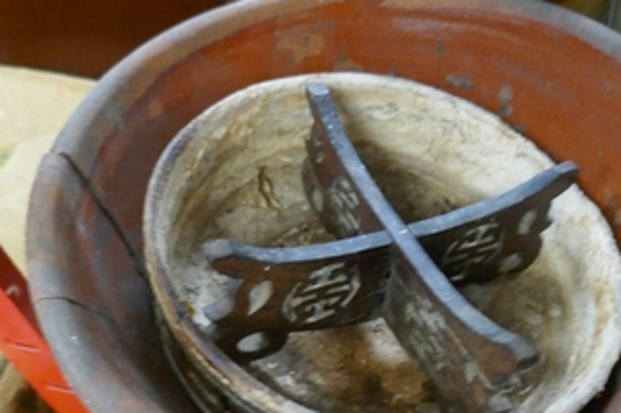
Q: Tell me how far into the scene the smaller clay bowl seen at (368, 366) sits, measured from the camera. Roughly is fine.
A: 76 cm
